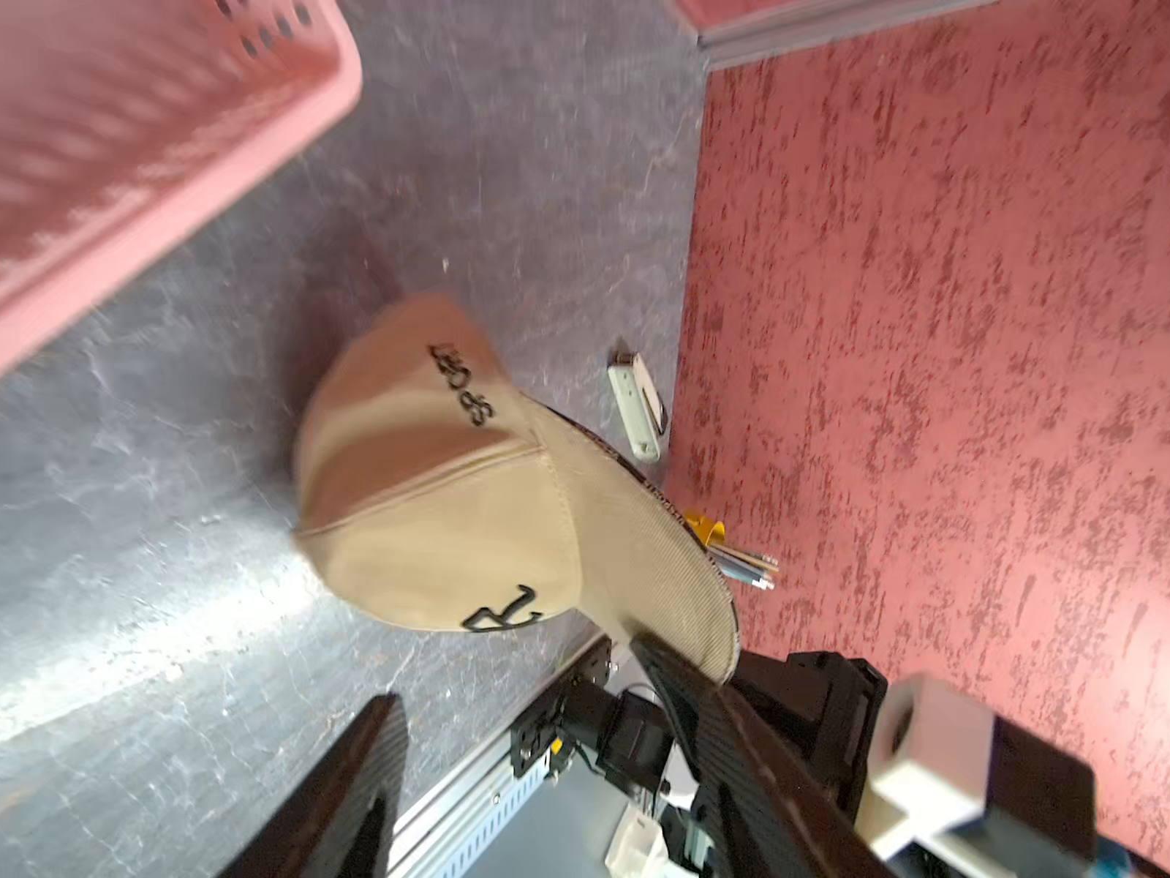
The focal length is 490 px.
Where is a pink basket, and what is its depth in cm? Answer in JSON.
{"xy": [63, 129], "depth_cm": 19.6}
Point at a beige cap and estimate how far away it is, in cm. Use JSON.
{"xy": [478, 519], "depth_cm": 22.1}
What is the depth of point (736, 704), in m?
0.086
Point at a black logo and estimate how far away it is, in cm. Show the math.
Location: (473, 623)
Edges: (472, 631), (532, 601)
Size in pixels = sqrt((532 - 472)**2 + (631 - 601)**2) = 67 px
Physical size ~ 3.4 cm
Distance = focal length * physical size / size in pixels = 490 * 3.4 / 67 = 24.9 cm
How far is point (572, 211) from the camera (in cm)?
47.7
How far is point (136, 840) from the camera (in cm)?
26.4
